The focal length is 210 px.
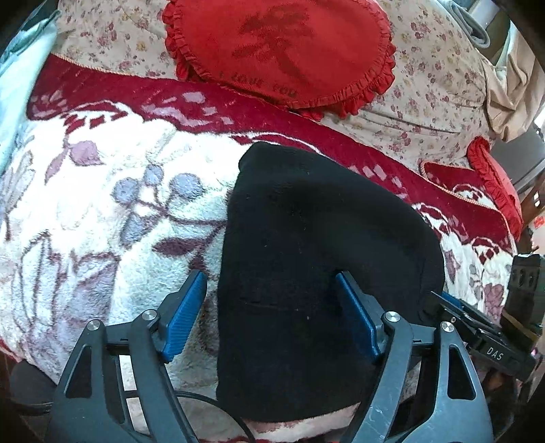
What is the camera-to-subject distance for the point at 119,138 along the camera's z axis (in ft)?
0.495

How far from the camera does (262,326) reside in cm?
9.6

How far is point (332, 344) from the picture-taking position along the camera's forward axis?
9.9cm

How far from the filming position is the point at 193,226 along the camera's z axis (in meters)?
0.142

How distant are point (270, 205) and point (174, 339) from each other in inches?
3.19

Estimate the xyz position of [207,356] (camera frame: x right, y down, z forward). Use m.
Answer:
(-0.039, 0.084, 0.110)

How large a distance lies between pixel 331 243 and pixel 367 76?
345 millimetres

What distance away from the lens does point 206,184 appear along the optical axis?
0.160m

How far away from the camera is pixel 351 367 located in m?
0.096

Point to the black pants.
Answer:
(299, 259)

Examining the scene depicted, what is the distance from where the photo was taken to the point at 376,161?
0.930 feet

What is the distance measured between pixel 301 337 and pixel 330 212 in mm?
73

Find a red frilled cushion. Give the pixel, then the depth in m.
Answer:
(283,47), 0.233 m

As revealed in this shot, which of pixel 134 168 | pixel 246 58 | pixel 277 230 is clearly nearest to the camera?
pixel 277 230

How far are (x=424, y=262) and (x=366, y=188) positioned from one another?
3.69 inches

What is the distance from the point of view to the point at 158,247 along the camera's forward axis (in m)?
0.127

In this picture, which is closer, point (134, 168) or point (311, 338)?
point (311, 338)

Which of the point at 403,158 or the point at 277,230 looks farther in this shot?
the point at 403,158

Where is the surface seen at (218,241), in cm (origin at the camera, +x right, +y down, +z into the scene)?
(-3.6, 1.2, 14.3)
